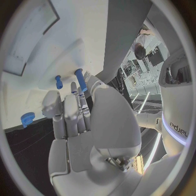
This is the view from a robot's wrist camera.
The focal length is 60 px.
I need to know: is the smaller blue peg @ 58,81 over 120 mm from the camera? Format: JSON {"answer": false}
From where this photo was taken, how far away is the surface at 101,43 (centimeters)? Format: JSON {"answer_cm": 9.6}
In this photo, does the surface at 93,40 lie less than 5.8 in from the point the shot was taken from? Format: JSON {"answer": true}
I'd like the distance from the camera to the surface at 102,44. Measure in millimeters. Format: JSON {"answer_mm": 102}
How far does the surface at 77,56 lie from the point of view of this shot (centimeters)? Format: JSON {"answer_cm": 9.1}
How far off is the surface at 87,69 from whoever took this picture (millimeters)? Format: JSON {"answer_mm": 152}
